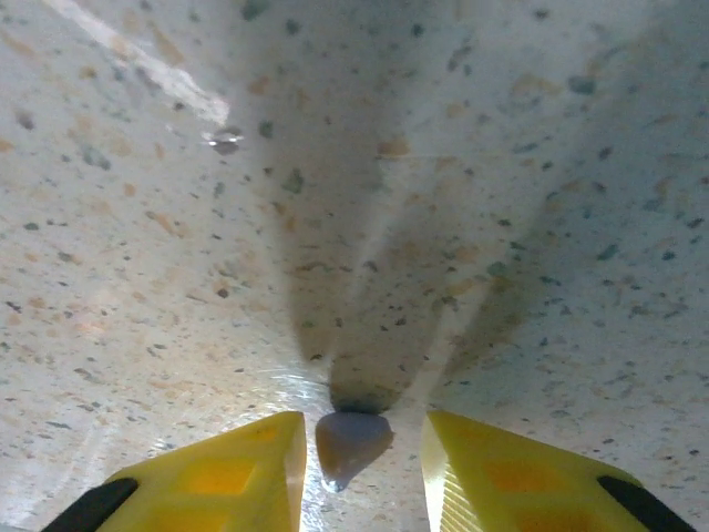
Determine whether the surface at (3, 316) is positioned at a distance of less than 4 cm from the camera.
No
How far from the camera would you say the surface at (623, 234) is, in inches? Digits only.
2.4
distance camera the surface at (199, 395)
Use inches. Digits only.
3.7
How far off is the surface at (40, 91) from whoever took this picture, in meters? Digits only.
0.052
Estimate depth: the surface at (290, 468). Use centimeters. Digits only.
7.6
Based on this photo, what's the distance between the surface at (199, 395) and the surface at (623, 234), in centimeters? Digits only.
8.6
